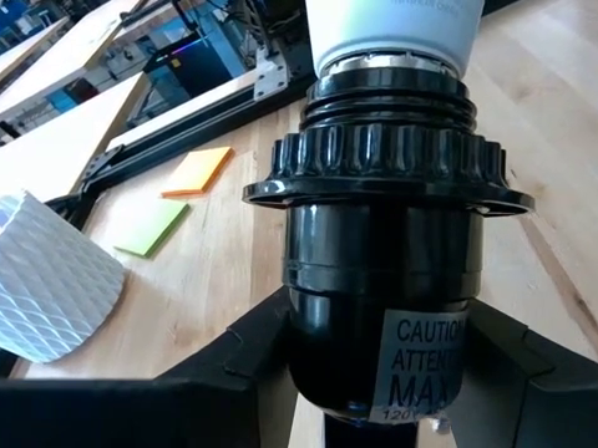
Which lies at the greater depth: the point at (375, 156) or the point at (163, 95)?

point at (163, 95)

What is the depth value of the black lamp socket near (381, 249)? (in centimeters) Roughly is fine. Number only.

7

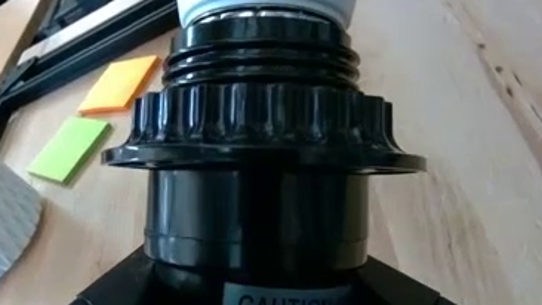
Which lies at the greater depth: the ribbed socket near (261, 203) or the point at (505, 139)?

point at (505, 139)

What is the depth value of the point at (174, 148)? (in centimeters) Roughly is fine. Number only.

7

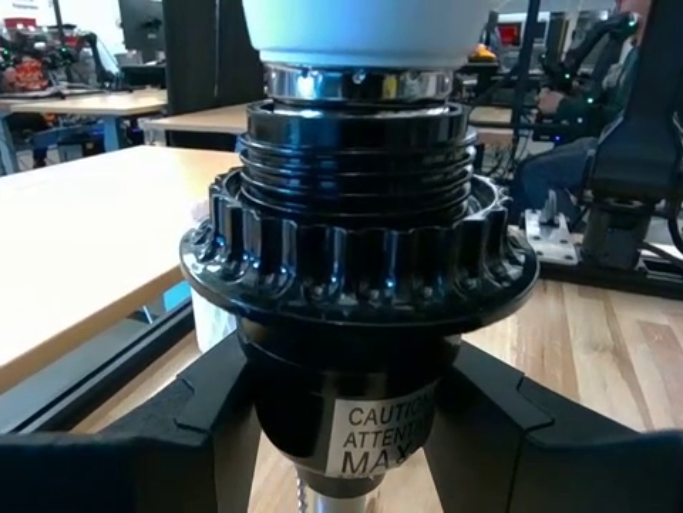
Which lies at the greater depth: the point at (645, 127) or the point at (325, 32)?

point at (645, 127)

What is the depth value of the black socket near (357, 244)? (in centimeters) Roughly is fine. Number only.

6

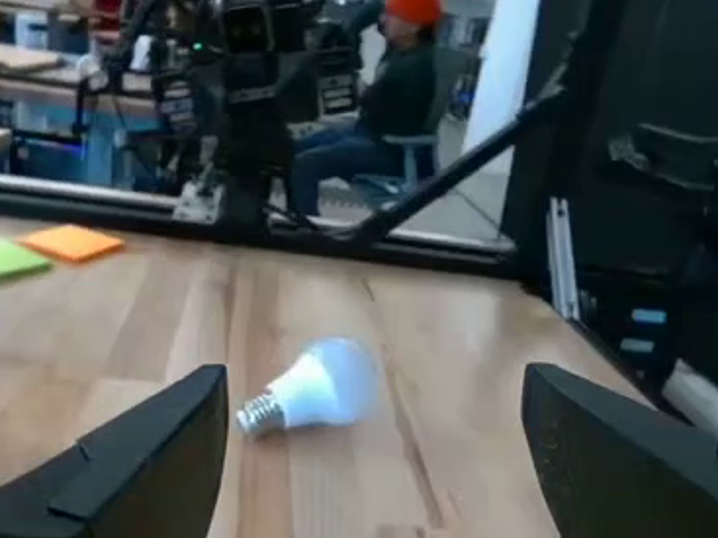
Which lies at the greater depth: the bulb near (314, 390) or the point at (202, 245)?

point at (202, 245)

What is the depth value of the point at (562, 495)? (in centimeters) Roughly is fine. Number only.

9

